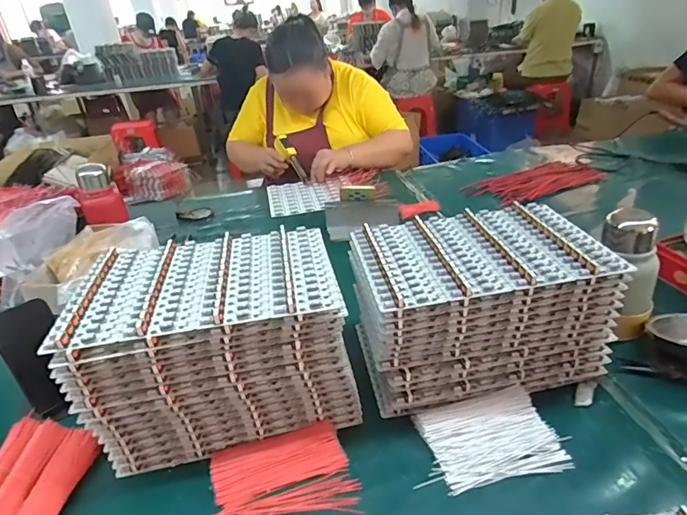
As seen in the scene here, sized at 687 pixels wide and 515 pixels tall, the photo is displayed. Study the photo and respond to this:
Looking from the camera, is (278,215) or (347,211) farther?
(278,215)

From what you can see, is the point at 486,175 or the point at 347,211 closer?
the point at 347,211

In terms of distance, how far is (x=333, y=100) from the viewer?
132.2 cm

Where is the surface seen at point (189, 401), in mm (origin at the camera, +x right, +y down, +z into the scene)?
(-173, 162, 495)

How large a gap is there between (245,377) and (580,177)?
41.57 inches

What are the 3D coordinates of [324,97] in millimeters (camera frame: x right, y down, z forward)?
(-54, -463, 1277)

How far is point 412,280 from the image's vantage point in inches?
20.19

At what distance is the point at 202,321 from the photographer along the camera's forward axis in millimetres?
454

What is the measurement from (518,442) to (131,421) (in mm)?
446

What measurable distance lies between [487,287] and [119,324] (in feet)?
1.300

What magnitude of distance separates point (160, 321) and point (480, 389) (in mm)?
397

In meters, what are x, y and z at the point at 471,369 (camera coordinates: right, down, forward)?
(0.159, 0.140, 0.547)

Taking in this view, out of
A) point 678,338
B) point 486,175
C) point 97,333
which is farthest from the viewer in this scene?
point 486,175

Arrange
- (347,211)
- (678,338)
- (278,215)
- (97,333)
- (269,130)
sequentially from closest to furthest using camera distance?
(97,333)
(678,338)
(347,211)
(278,215)
(269,130)

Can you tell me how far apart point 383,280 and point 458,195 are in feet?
2.369

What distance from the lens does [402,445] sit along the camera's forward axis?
536mm

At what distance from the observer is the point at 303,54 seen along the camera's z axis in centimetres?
122.1

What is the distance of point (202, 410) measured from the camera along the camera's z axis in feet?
1.659

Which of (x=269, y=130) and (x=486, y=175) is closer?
(x=486, y=175)

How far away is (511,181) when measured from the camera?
114.7 centimetres

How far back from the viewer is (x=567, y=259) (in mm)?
525

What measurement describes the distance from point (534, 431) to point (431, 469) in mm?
137

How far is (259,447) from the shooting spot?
0.531 metres
